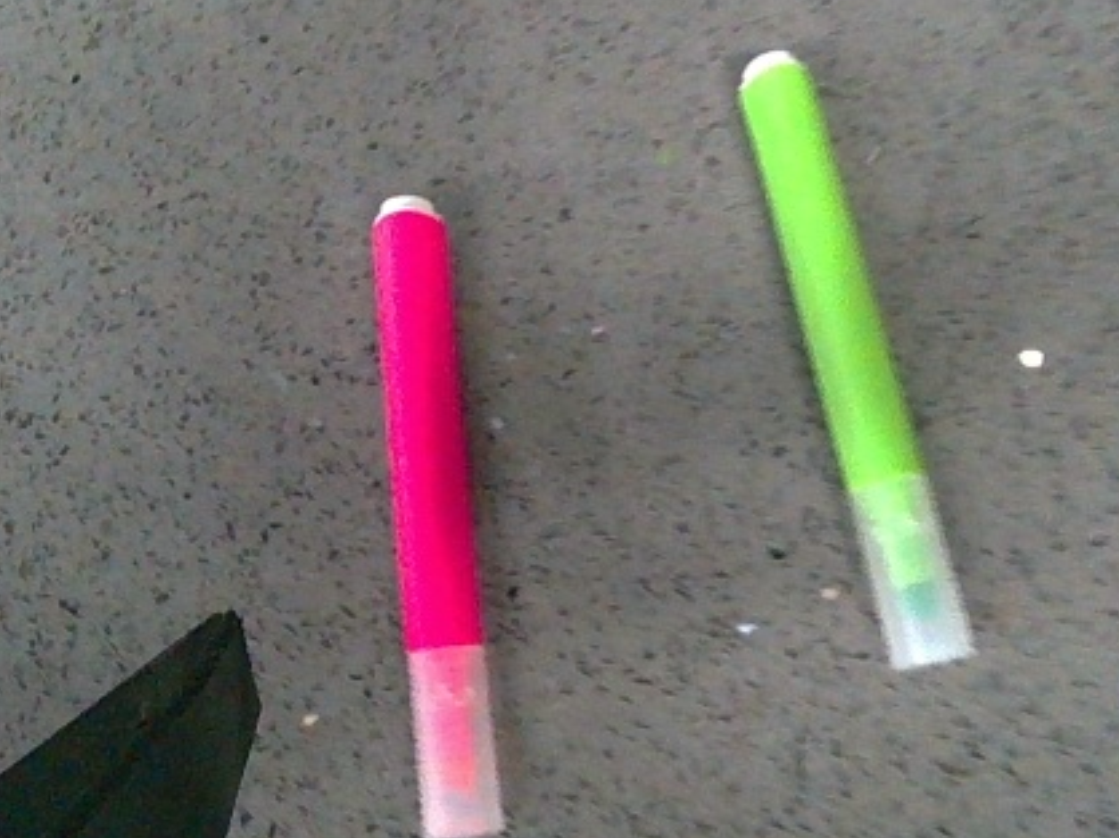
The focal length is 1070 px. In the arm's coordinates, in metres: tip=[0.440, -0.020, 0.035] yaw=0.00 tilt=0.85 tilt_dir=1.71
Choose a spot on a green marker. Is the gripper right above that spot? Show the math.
Green marker: pixel (863, 402)
Spot straight below the gripper: (707, 704)
Offset right in the image: about 0.032 m
Offset up in the image: about 0.056 m
Image right, in the arm's axes = (cos(yaw), sin(yaw)) = (cos(0.00), sin(0.00)) = (1.000, 0.000)
Image up, in the arm's axes = (-sin(yaw), cos(yaw)) = (0.000, 1.000)
Move = offset right * image right + offset up * image up = 0.032 * (1.000, 0.000) + 0.056 * (0.000, 1.000) = (0.032, 0.056) m
Target = tip + move = (0.440, -0.020) + (0.032, 0.056) = (0.472, 0.036) m
Length of the move = sqrt(0.032^2 + 0.056^2) = 0.064 m
Lined up (within 0.02 m)? 0.064 >= 0.02, so no
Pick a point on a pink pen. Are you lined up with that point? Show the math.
Pink pen: pixel (410, 247)
Spot straight below the gripper: (707, 704)
Offset right in the image: about -0.059 m
Offset up in the image: about 0.091 m
Image right, in the arm's axes = (cos(yaw), sin(yaw)) = (cos(0.00), sin(0.00)) = (1.000, 0.000)
Image up, in the arm's axes = (-sin(yaw), cos(yaw)) = (0.000, 1.000)
Move = offset right * image right + offset up * image up = -0.059 * (1.000, 0.000) + 0.091 * (0.000, 1.000) = (-0.059, 0.091) m
Target = tip + move = (0.440, -0.020) + (-0.059, 0.091) = (0.381, 0.071) m
Length of the move = sqrt((-0.059)^2 + 0.091^2) = 0.108 m
Lined up (within 0.02 m)? 0.108 >= 0.02, so no
